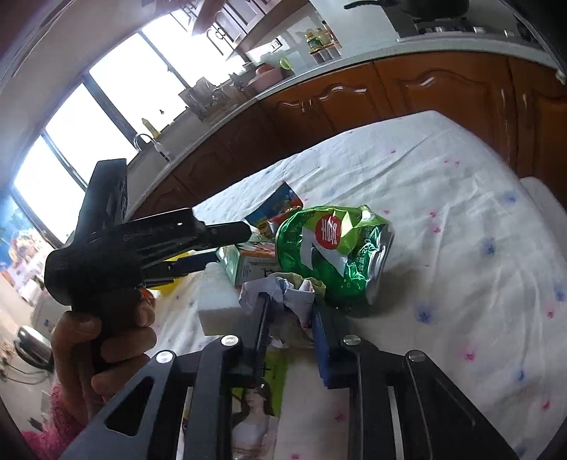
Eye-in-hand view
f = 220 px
Between the spot at (289, 159) and the spot at (306, 98), the greater distance from the camera belongs to the spot at (306, 98).
Between the spot at (390, 174) and the spot at (315, 97), the greater distance from the camera belongs to the spot at (315, 97).
Between the spot at (194, 65) and the spot at (376, 299), the greater distance from the camera belongs to the spot at (194, 65).
The camera sees the spot at (295, 184) at a depth of 31.8 cm.
The direct distance between the spot at (390, 174) and the spot at (376, 299) works out to 14.9 cm.
